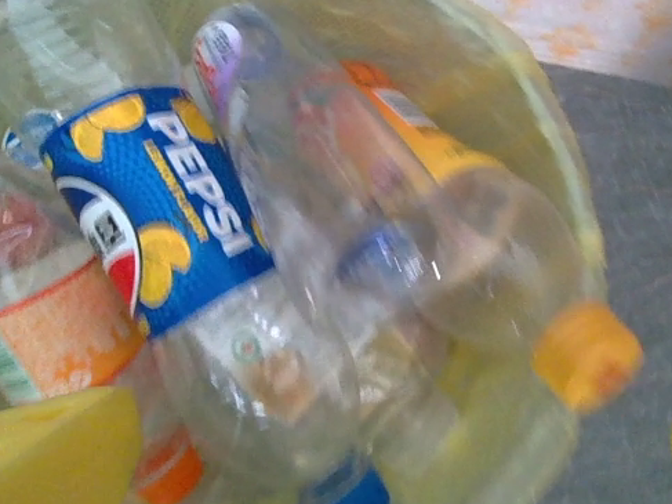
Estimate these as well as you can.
How much approach distance remains between the fingertips and the orange-capped bottle near (483, 258)?
9.2 centimetres

Tell me whether the orange-capped bottle near (483, 258) is left or right of the end effector.
Right

